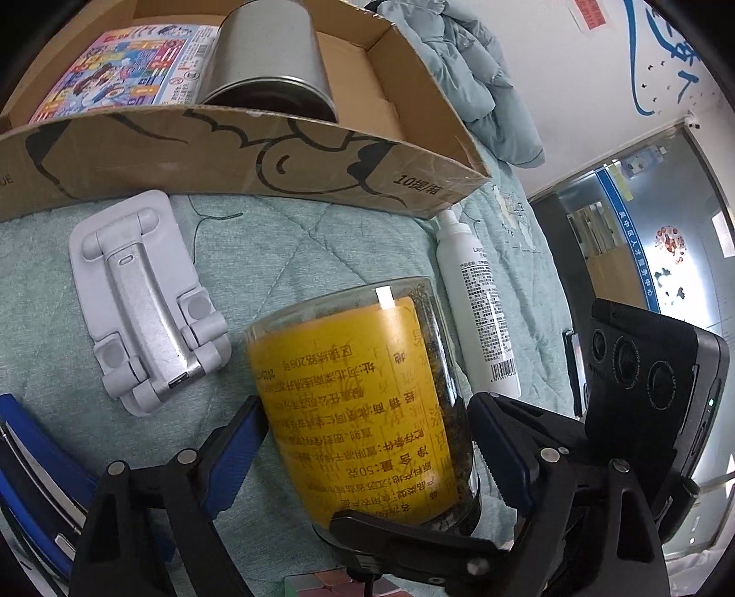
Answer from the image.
Looking at this photo, what's the depth of the spot at pixel (556, 211)? -> Roughly 2011 mm from the viewpoint.
How far is the spot at pixel (189, 137) from where the picture was taken? -> Maybe 95 mm.
Give me the depth of the white folding stand at (142, 294). -> It's about 101 mm away.
Depth to the cardboard box at (229, 156), please. -> 119 mm or so.
If I'm looking through this camera, how far away is the spot at pixel (240, 520)? -> It's 111 mm away.
checking depth order, the spot at pixel (265, 538) or the spot at pixel (302, 330) nearer the camera? -> The spot at pixel (302, 330) sits closer.
Tell me the distance from the viewpoint to the spot at pixel (249, 515). -> Somewhere near 115 mm.
